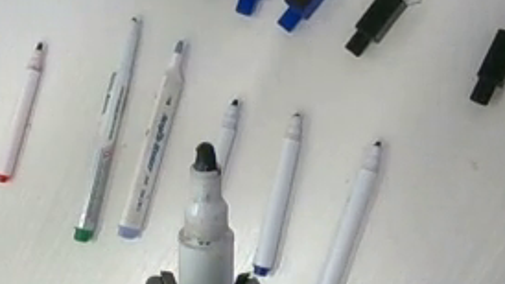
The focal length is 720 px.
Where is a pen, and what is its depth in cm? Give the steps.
Position in the image: (135, 214)
Edge pixels: (128, 236), (185, 43)
Size in the image = √((185 − 128)² + (236 − 43)²) = 201 px
True size ≈ 11.1 cm
Depth = focal length × true size / size in the image = 720 × 11.1 / 201 = 39.8 cm
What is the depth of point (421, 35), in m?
0.345
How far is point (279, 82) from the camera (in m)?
0.374
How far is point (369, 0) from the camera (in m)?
0.356
